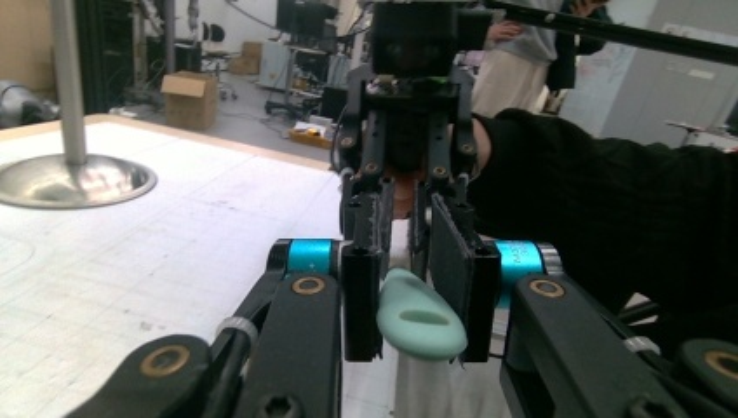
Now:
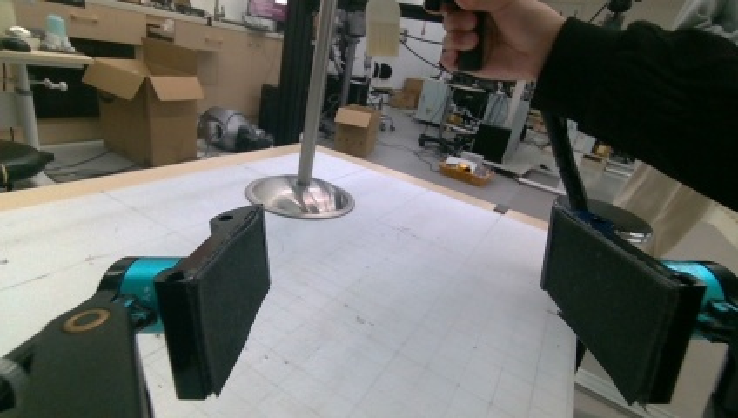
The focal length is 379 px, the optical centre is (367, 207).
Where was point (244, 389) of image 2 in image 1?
out of view
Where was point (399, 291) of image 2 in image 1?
[206, 277]
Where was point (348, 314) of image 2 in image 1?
[129, 322]
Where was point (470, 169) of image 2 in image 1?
[320, 133]
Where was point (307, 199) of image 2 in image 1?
[88, 183]
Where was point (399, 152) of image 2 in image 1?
[244, 122]
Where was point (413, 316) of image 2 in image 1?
[221, 304]
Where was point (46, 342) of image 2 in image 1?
on the gripper
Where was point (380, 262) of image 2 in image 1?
[184, 246]
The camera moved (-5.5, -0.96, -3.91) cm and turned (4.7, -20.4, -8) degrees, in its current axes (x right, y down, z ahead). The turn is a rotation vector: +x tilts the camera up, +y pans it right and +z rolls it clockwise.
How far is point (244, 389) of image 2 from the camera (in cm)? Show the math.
Same point in image 1: out of view, so can't triangulate
Depth by eye: about 22.8 cm
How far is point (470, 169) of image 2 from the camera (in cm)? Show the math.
Same point in image 1: (320, 133)
Lens distortion: small
Corrected for the turn = (320, 133) rotated by (-4.7, 20.4, 8) degrees = (465, 167)
Disparity in x = 465 - 470 = -5 px, too small to triangulate
Depth by eye: about 287.6 cm
